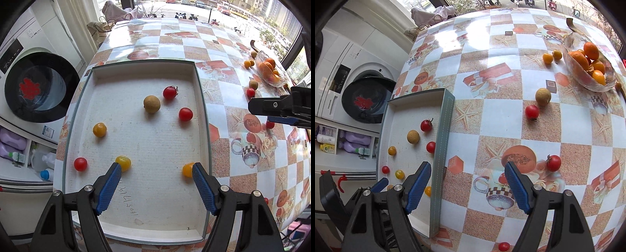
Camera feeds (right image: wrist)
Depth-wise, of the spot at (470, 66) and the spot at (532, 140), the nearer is the spot at (532, 140).
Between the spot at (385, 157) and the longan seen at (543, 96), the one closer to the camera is the longan seen at (543, 96).
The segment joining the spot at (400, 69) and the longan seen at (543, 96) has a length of 122.0 cm.
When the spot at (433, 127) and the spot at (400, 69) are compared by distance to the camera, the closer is the spot at (433, 127).
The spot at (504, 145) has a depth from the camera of 17.4 cm.
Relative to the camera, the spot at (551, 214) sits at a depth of 11.9 cm.
